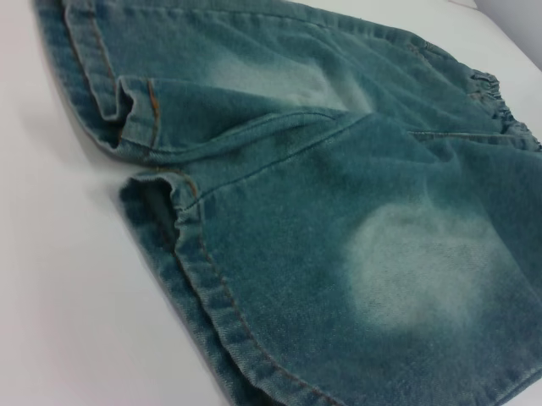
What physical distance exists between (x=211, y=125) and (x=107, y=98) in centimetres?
5.9

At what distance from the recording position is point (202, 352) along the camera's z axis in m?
0.226

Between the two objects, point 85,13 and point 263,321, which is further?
point 85,13

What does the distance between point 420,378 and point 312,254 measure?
0.085 meters

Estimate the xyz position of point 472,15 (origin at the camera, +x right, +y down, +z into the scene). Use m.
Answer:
(0.344, -0.317, 0.866)

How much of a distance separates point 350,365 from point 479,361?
0.326 feet

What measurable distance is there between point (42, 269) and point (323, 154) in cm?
18.4

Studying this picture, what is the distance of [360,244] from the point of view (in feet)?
1.027

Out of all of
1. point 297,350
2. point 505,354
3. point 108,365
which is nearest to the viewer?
point 108,365

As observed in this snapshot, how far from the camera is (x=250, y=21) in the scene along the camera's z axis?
0.425 metres

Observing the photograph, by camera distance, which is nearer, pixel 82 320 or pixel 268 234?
pixel 82 320

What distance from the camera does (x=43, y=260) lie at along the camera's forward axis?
215 mm

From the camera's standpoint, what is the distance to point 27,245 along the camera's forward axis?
216mm

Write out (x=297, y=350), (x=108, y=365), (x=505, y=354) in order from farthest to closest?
(x=505, y=354), (x=297, y=350), (x=108, y=365)

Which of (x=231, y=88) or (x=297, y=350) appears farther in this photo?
(x=231, y=88)

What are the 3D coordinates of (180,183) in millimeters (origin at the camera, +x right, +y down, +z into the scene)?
(-43, -11, 259)

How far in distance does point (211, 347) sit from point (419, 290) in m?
0.148

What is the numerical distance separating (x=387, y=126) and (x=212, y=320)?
0.745 feet

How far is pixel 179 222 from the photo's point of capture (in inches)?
9.94

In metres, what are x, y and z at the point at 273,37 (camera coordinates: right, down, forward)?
(0.007, -0.141, 0.433)

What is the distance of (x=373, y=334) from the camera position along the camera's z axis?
0.274 meters

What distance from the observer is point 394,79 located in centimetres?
50.4

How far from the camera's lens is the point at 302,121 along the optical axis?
1.079 feet
